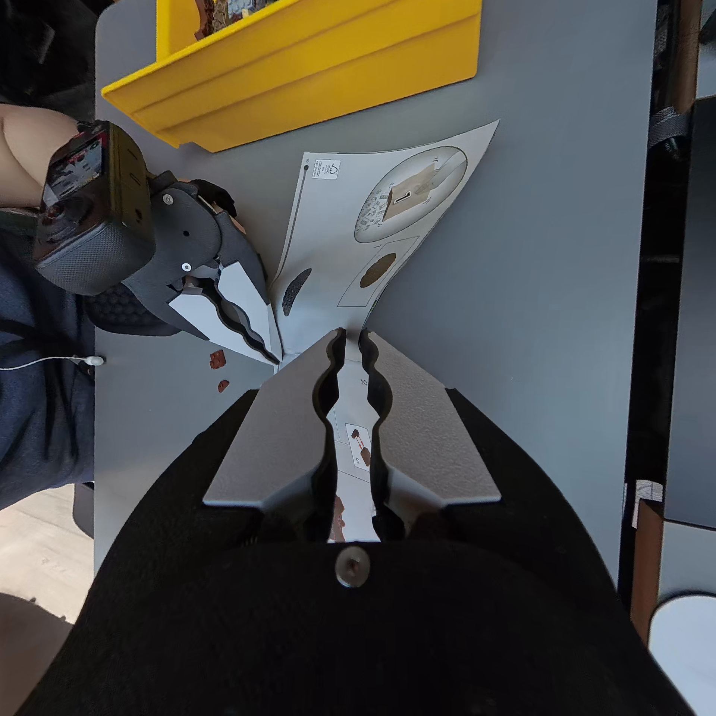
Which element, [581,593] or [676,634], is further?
[676,634]

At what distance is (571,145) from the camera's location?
20.3cm

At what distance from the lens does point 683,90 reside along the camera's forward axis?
18.2cm

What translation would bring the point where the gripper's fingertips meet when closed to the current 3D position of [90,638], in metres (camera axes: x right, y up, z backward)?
(-0.039, -0.056, 0.107)

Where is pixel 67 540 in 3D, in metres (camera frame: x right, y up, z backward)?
(-1.726, -1.084, -1.784)

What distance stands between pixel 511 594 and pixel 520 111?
284 mm

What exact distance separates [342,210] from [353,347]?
0.14 meters

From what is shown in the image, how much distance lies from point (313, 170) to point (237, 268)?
128 mm

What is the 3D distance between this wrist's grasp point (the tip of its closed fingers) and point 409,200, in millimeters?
140

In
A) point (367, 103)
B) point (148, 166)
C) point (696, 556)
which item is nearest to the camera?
point (696, 556)

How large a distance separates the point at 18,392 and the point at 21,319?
82mm

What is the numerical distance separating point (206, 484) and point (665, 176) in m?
0.30

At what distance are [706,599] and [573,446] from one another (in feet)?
0.34

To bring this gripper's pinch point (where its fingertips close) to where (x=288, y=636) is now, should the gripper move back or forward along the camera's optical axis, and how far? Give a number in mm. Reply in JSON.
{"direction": "back", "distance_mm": 110}

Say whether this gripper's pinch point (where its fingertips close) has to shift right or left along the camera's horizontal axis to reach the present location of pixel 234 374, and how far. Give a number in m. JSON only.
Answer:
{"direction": "left", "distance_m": 0.129}

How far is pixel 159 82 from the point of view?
221 millimetres

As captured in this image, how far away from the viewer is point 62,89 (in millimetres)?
1595

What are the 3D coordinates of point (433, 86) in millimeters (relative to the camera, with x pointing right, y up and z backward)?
(58, 208, -230)

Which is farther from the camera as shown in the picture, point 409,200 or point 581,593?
point 409,200

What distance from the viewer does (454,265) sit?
0.23 m

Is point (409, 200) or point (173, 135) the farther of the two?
point (173, 135)

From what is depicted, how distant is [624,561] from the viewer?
20.5cm

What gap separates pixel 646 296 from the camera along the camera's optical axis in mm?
195

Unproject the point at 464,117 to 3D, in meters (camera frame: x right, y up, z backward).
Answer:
(0.080, 0.182, -0.227)

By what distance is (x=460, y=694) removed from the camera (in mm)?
38

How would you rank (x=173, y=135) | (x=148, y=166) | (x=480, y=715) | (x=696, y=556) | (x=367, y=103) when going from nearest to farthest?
(x=480, y=715) → (x=696, y=556) → (x=367, y=103) → (x=173, y=135) → (x=148, y=166)

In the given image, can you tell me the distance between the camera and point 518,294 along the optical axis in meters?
0.22
